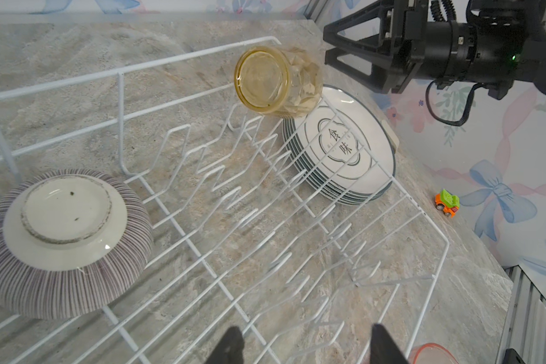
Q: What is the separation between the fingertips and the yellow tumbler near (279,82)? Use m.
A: 0.213 m.
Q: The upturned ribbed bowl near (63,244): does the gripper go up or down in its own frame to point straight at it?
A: Down.
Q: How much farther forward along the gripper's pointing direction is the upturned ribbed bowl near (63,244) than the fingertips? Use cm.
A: 9.4 cm.
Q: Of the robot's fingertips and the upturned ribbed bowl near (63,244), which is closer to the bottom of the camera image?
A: The robot's fingertips.
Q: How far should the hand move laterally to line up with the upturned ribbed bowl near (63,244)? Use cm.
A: 15.8 cm left.
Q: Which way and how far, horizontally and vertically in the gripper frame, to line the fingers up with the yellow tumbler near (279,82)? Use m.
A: 0.021 m left / 0.036 m up.
